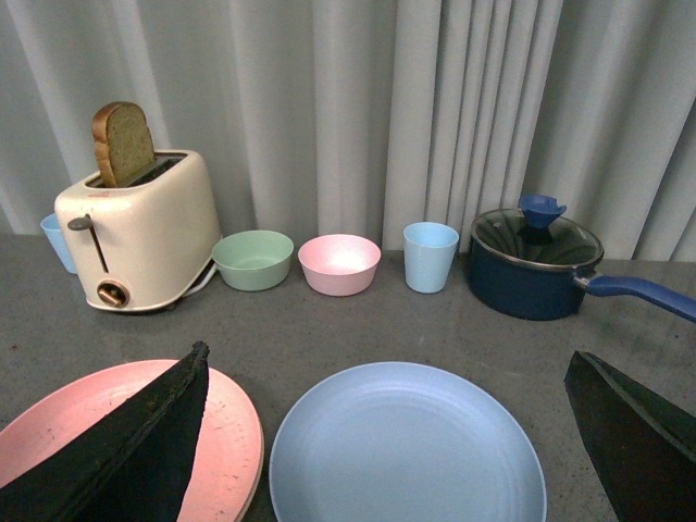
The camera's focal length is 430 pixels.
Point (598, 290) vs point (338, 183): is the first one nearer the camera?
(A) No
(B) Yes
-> B
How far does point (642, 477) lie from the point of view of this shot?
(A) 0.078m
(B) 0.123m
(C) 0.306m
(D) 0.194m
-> A
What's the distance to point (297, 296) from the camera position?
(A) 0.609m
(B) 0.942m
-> A
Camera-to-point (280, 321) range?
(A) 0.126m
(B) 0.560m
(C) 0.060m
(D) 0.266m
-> B
